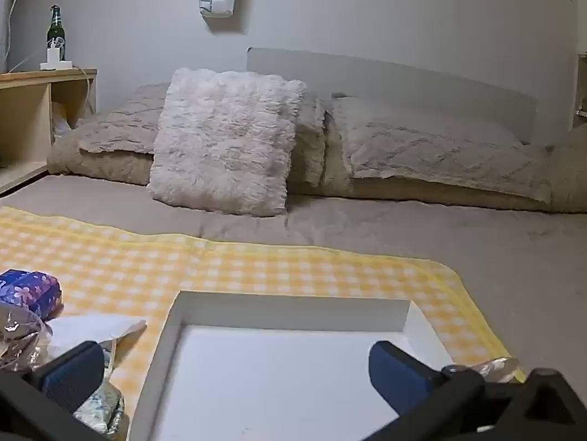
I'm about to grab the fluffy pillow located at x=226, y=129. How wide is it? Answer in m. That'd be about 0.342 m.
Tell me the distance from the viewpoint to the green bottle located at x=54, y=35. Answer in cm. Roughly 125.6 cm from the viewpoint.
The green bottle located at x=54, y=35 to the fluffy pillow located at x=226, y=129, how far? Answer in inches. Estimated: 34.2 in.
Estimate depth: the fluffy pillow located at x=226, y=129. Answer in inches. Estimated at 37.3 in.
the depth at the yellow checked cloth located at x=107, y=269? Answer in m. I'd estimate 0.671 m.
